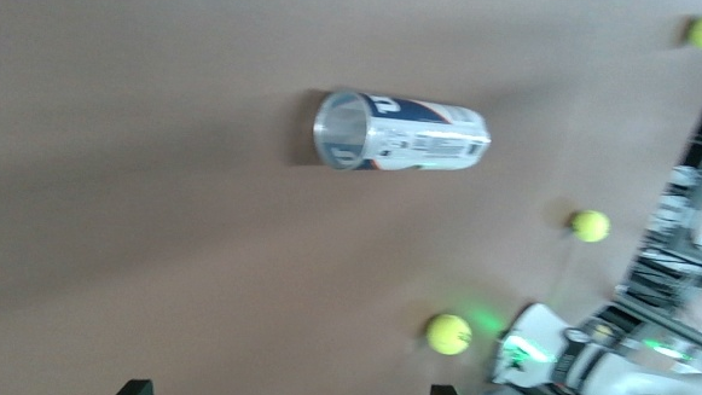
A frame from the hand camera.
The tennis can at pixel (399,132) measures 2.8 inches across.
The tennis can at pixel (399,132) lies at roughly 17.8 inches from the camera.
